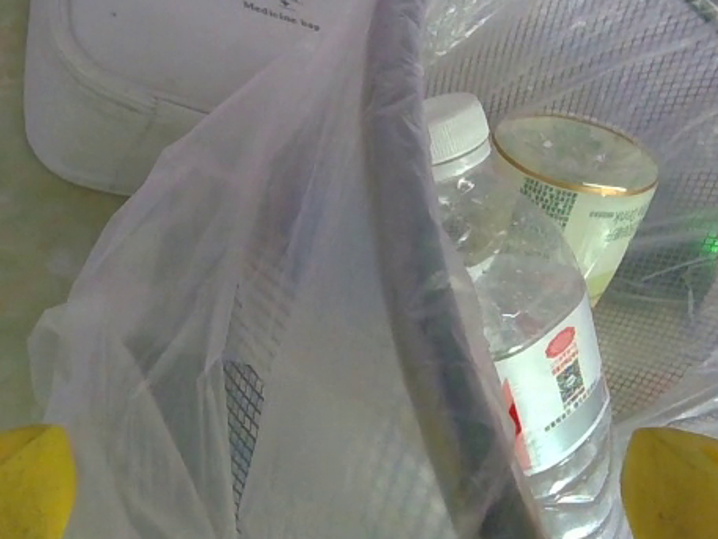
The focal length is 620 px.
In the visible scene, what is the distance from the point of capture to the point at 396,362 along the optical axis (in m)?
0.080

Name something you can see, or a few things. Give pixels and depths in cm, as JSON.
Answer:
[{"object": "red label", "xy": [563, 343], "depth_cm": 20.0}, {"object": "white rounded-square box", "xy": [183, 22], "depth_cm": 32.0}]

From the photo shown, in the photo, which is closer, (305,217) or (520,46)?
(305,217)

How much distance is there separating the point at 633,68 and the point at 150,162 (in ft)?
0.793

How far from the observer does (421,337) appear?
78mm

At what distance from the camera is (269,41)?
35.3cm

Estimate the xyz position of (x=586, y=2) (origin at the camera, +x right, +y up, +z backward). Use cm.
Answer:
(7.7, 9.0, -20.4)

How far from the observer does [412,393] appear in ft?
0.254

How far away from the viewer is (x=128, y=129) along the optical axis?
0.305 meters

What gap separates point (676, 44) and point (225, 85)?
21.4 cm

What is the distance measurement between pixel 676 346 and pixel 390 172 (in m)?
0.250

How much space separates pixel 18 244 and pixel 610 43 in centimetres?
29.7

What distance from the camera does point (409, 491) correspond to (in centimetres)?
7.8

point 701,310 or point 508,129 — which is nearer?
point 508,129

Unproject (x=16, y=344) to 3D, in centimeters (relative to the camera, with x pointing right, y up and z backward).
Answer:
(-17.0, -3.7, -30.2)

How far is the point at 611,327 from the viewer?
0.993 feet

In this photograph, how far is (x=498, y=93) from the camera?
0.764 feet
